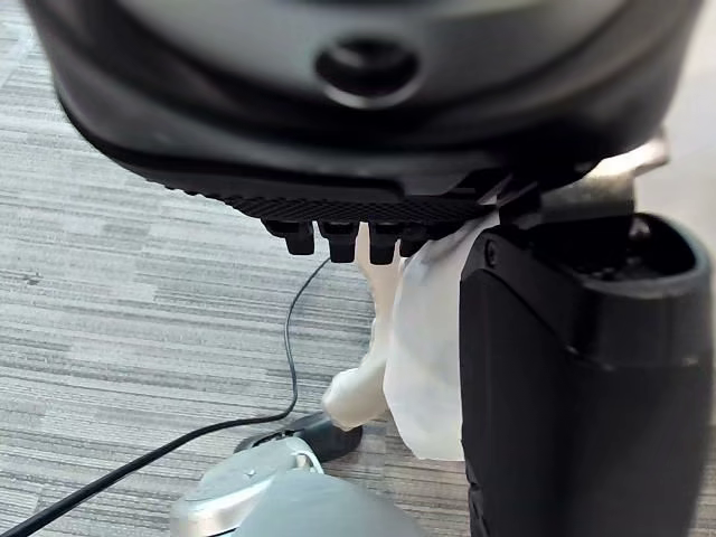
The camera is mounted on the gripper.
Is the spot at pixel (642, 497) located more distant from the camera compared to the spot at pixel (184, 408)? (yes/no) No
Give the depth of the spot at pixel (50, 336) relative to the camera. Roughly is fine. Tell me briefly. Approximately 55 centimeters.
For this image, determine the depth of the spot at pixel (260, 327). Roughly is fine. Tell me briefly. About 58 centimeters.
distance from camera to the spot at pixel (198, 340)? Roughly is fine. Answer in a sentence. Its depth is about 56 centimeters.
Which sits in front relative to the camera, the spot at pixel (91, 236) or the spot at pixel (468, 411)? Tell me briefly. Should be the spot at pixel (468, 411).
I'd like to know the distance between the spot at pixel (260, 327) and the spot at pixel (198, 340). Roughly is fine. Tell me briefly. 10 centimeters
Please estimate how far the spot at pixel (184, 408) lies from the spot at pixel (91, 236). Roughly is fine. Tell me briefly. Estimated: 37 centimeters.
